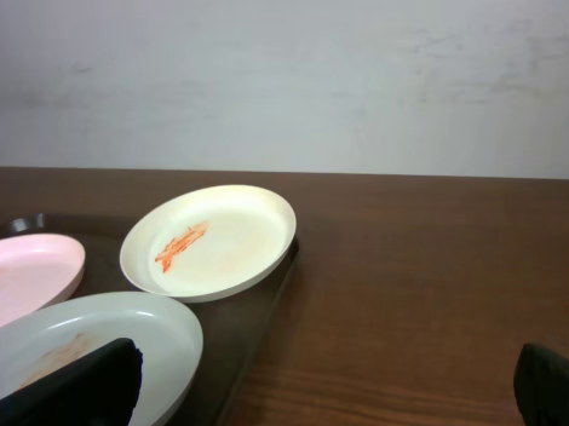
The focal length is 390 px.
Projected onto the approach axis, the distance from the fingertips to the dirty plate at pixel [206, 246] comes to 315 mm.
Aligning the TCP with the dirty plate at pixel [206, 246] requires a shift to the left.
